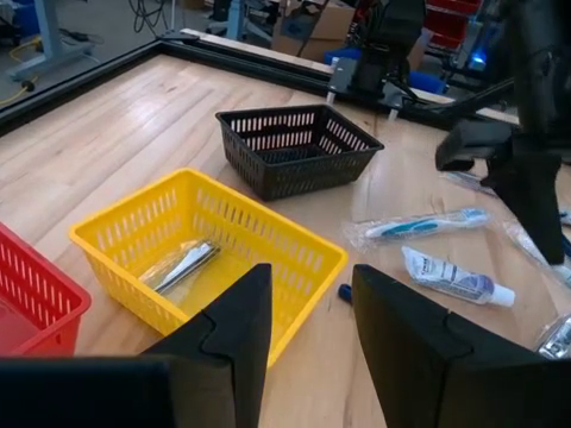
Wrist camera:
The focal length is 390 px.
Which is nearer to the camera, would you say: the yellow bin at <187, 208> or the black bin at <290, 136>?
[A] the yellow bin
[B] the black bin
[A]
Quick check: the black bin at <290, 136> wider than 9 cm?
[A] Yes
[B] No
[A]
